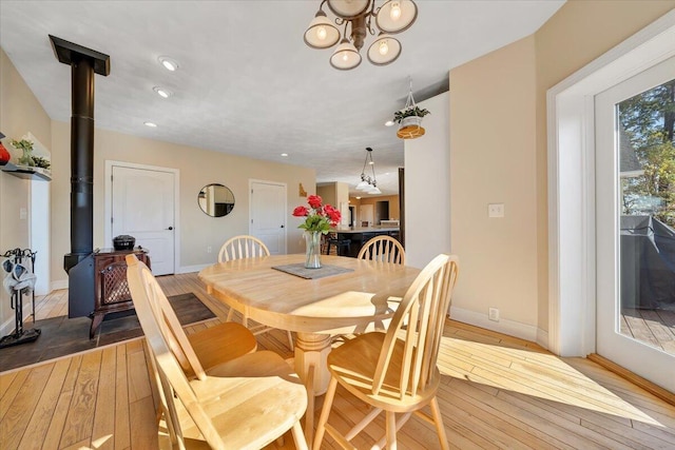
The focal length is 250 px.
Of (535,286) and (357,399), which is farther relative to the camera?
(535,286)

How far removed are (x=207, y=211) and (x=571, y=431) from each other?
5571mm

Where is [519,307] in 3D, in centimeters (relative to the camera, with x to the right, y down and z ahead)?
(150, 68, 208)

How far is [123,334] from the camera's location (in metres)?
2.26

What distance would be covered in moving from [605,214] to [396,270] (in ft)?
5.05

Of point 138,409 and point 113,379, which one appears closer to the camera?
point 138,409

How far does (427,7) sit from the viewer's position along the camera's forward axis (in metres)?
1.73

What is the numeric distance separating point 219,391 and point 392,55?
1.86 metres

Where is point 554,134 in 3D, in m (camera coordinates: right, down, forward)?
(1.57, -0.66, 1.83)

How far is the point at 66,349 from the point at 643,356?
3985mm

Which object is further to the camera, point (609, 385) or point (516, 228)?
point (516, 228)

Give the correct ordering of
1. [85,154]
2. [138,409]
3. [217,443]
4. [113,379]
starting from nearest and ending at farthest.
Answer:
[217,443] < [138,409] < [113,379] < [85,154]

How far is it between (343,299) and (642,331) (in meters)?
1.96

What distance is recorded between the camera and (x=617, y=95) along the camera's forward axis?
162 cm

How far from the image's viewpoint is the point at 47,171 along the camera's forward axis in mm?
2580

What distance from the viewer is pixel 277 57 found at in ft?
7.48

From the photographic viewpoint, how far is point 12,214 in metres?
2.30

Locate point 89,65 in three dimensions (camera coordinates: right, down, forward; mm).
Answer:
(-2206, -1414, 2240)

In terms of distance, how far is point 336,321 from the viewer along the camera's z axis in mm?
879

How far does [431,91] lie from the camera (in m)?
2.88

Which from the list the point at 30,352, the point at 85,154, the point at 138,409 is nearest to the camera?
the point at 138,409

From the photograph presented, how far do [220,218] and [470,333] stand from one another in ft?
16.0

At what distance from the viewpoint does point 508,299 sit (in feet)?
7.00
